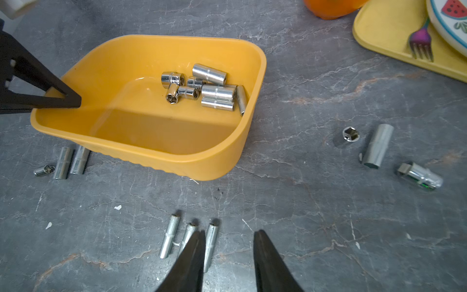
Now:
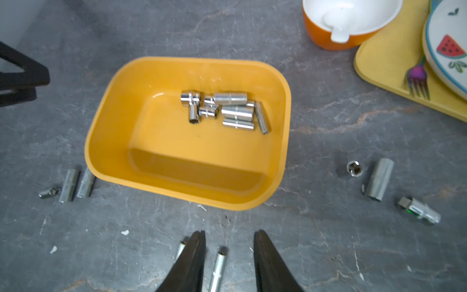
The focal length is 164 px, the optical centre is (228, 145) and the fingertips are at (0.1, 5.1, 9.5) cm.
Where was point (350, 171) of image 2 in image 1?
[347, 138]
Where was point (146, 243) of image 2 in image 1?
[138, 217]
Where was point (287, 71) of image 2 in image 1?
[282, 42]
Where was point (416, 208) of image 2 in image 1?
[416, 173]
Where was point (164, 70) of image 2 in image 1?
[147, 49]
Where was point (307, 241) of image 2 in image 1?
[301, 211]
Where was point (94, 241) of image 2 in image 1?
[87, 216]
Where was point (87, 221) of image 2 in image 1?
[81, 197]
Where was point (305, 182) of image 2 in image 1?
[300, 153]
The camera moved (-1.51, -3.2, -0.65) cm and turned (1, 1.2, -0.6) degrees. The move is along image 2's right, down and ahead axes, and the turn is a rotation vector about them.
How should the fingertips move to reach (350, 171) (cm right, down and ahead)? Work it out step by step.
Same point in image 1: (347, 138)
Lens distortion: small
With the camera's turn undone = (347, 138) rotated by (-1, -1.2, 0.6) degrees = (342, 142)
Disparity in y = 142 − 171 = -29 px
Pixels from centre = 142 − 145 = -3 px
Depth = (focal length × move down − pixels from centre × move ahead) ÷ disparity = (164 × (-3.2) − (-3) × (-0.65)) ÷ (-29) = (-524.8 − 1.95) ÷ (-29) = -526.75 ÷ (-29) = 18.2 cm
Right of the camera ≈ 13.7 cm
Down from the camera ≈ 2.7 cm
From the fingertips = (right, down, depth) − fingertips = (13.7, 2.7, 18.2) − (0.1, 5.1, 9.5) = (13.6, -2.4, 8.7) cm
Between the fingers? no
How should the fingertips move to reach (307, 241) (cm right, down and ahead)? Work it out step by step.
Same point in image 1: (301, 211)
Lens distortion: small, but non-square pixels can throw off triangulation
Depth ≈ 19.6 cm
Right of the camera ≈ 9.5 cm
Down from the camera ≈ 10.7 cm
From the fingertips = (right, down, depth) − fingertips = (9.5, 10.7, 19.6) − (0.1, 5.1, 9.5) = (9.4, 5.6, 10.1) cm
Between the fingers? no
